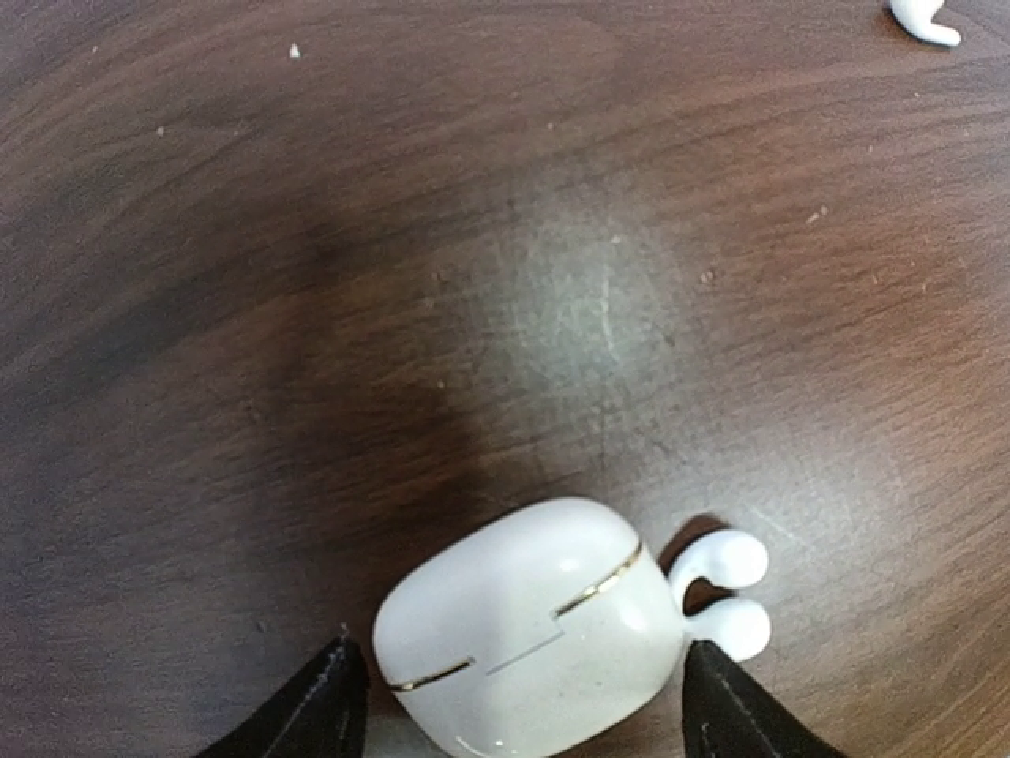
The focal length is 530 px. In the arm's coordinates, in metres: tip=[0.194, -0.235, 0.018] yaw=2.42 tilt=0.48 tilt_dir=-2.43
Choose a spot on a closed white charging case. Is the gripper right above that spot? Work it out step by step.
Closed white charging case: at (529, 632)
Where the gripper would land: (524, 670)
Offset right in the image ≈ -0.001 m
Offset up in the image ≈ 0.013 m
Image right, in the arm's axes = (cos(yaw), sin(yaw)) = (cos(2.42), sin(2.42)) = (-0.751, 0.661)
Image up, in the arm's axes = (-sin(yaw), cos(yaw)) = (-0.661, -0.751)
Move = offset right × image right + offset up × image up = -0.001 × (-0.751, 0.661) + 0.013 × (-0.661, -0.751) = (-0.008, -0.010) m
New position = tip + move = (0.194, -0.235) + (-0.008, -0.010) = (0.186, -0.245) m
Length of the move = √((-0.008)² + (-0.010)²) = 0.013 m
Lined up (within 0.02 m)? 0.013 < 0.02, so yes
